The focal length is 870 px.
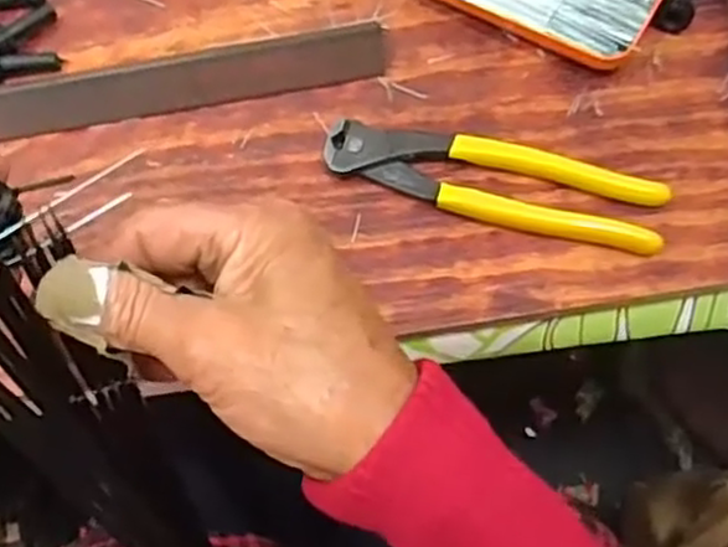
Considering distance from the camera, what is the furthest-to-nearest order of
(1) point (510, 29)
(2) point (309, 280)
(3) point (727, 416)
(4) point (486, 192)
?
(3) point (727, 416)
(1) point (510, 29)
(4) point (486, 192)
(2) point (309, 280)

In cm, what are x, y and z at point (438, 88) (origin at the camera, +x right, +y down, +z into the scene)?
(3.9, -9.8, 46.3)

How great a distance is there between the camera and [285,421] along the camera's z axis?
24.9 centimetres

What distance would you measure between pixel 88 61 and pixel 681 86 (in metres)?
0.317

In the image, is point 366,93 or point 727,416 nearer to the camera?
point 366,93

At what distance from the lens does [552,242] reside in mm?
430

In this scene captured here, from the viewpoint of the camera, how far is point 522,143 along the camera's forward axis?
17.66 inches

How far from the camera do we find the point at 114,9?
48.2 centimetres

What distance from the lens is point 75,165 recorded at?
0.449 m

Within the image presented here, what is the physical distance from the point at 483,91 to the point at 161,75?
0.170 metres

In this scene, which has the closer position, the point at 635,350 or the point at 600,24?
the point at 600,24

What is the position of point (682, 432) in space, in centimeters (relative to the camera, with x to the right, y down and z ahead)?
(39.7, 19.8, 111.4)

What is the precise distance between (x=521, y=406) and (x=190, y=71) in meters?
0.811

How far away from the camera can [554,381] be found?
1.145 meters

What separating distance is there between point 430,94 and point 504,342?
0.135m

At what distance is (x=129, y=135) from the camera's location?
1.500 feet

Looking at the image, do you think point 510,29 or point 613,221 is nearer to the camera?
point 613,221

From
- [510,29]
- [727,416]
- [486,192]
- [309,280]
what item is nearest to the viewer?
[309,280]

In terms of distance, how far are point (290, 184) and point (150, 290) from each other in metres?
0.186

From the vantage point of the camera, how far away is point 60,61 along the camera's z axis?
1.546 ft

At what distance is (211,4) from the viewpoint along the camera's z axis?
48.3 cm

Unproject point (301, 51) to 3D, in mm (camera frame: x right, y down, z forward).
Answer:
(-33, -117, 457)

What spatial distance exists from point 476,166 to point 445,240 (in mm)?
43
